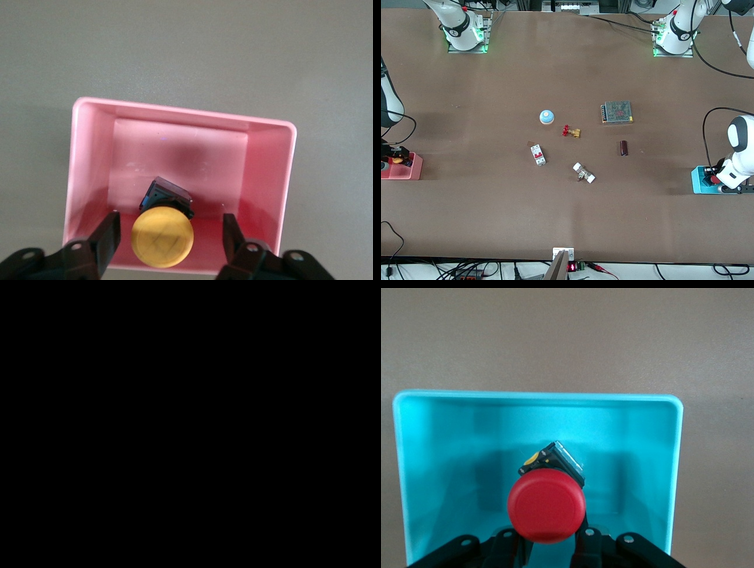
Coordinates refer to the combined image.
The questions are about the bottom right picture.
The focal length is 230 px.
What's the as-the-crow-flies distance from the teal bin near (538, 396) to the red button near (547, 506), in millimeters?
54
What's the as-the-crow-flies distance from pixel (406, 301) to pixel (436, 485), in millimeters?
141
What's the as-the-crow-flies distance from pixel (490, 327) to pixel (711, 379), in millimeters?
177
